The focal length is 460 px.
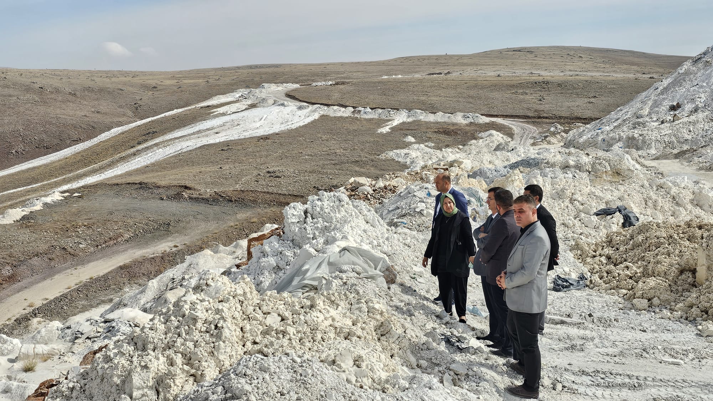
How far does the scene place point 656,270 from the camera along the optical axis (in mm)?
7133

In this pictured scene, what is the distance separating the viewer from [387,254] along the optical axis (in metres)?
7.97

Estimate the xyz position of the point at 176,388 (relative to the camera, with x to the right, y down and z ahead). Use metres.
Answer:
(-1.60, 1.67, 4.11)

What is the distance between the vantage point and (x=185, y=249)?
12.8 meters

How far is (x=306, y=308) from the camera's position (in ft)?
16.6

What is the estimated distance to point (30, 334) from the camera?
9062mm

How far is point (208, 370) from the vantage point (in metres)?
4.22

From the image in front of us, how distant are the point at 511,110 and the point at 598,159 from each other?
2217cm

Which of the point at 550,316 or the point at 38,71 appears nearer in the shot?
the point at 550,316

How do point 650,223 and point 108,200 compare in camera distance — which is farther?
point 108,200

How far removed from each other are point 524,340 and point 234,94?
44.2m

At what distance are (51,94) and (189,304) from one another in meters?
44.0

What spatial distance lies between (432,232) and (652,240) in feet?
15.3

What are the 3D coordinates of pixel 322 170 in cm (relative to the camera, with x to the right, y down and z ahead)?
(-150, -131, 2041)

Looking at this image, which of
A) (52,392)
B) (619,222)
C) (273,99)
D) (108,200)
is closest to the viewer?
(52,392)

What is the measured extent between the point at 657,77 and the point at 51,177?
180 ft

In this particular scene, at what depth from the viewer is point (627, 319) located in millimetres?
6234

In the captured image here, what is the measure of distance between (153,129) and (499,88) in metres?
30.7

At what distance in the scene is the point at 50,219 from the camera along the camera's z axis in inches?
590

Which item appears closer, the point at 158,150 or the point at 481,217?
the point at 481,217

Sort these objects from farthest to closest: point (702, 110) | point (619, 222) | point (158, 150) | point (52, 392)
point (158, 150), point (702, 110), point (619, 222), point (52, 392)

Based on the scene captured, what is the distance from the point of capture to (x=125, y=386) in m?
4.23

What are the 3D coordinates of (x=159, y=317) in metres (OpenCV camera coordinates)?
(-2.08, 1.23, 4.88)
